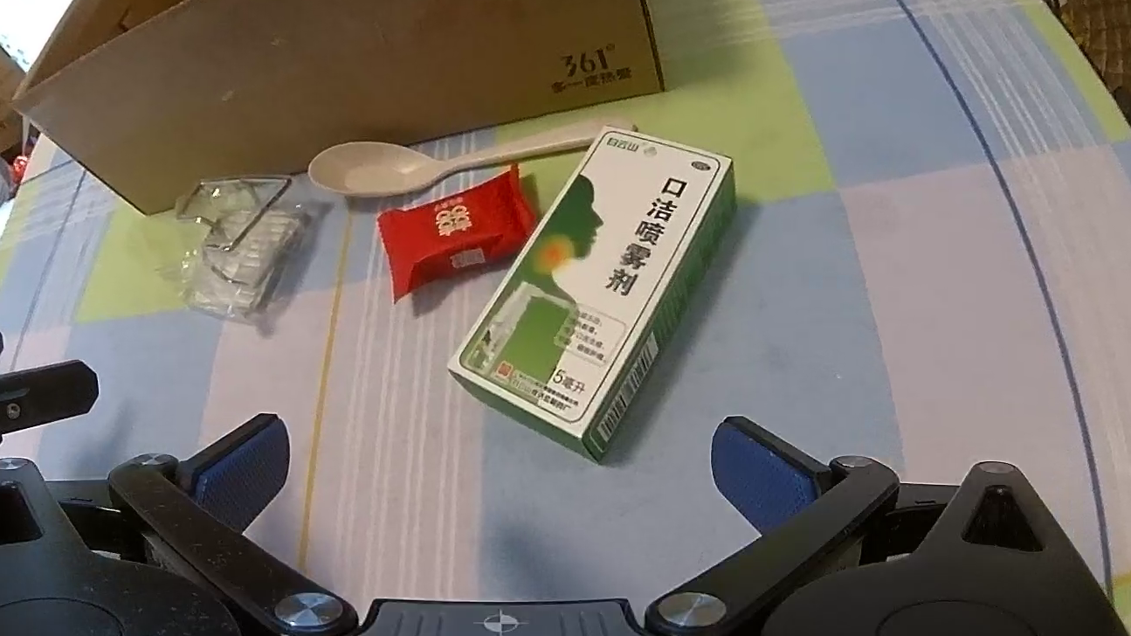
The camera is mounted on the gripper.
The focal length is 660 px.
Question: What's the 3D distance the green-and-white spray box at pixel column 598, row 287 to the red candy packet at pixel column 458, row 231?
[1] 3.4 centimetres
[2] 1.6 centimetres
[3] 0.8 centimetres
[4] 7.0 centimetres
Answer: [4] 7.0 centimetres

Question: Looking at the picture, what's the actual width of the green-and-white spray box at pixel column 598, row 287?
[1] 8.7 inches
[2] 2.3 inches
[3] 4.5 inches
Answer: [2] 2.3 inches

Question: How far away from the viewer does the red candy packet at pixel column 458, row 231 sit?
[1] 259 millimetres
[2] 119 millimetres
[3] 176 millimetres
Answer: [1] 259 millimetres

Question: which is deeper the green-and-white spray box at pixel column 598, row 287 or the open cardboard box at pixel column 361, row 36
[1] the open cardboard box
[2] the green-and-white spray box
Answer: [1] the open cardboard box

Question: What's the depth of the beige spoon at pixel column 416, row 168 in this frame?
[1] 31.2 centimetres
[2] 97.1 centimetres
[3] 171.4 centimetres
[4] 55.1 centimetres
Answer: [1] 31.2 centimetres

